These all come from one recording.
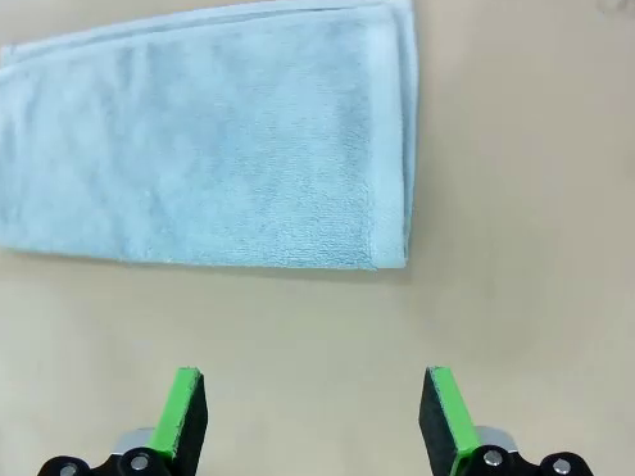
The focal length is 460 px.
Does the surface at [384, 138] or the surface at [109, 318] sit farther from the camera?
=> the surface at [109, 318]
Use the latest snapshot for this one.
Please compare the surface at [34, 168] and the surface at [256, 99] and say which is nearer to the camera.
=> the surface at [256, 99]
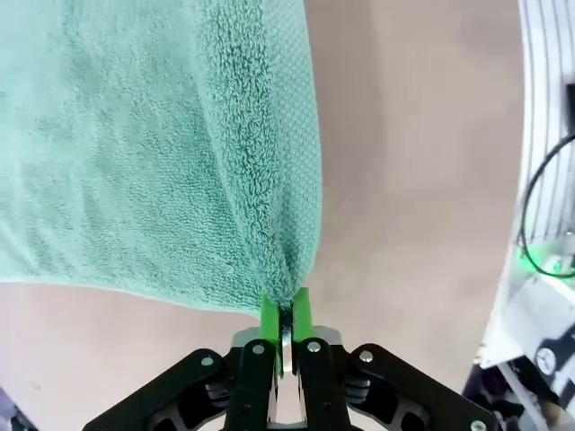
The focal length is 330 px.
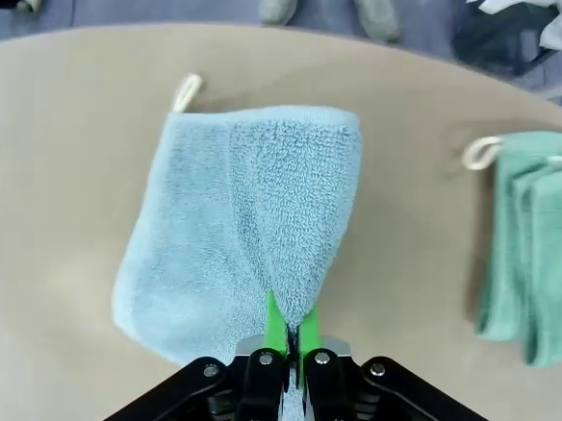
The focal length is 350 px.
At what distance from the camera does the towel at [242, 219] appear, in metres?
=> ~0.143 metres
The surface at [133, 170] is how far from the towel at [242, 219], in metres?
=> ~0.158 metres
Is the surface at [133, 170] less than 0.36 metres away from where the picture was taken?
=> yes
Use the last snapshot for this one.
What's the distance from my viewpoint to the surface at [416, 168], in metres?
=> ~0.243 metres
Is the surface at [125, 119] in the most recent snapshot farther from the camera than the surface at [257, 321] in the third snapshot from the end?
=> no
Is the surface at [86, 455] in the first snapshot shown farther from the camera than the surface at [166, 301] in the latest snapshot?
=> yes
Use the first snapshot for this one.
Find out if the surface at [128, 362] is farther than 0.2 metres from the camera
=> yes
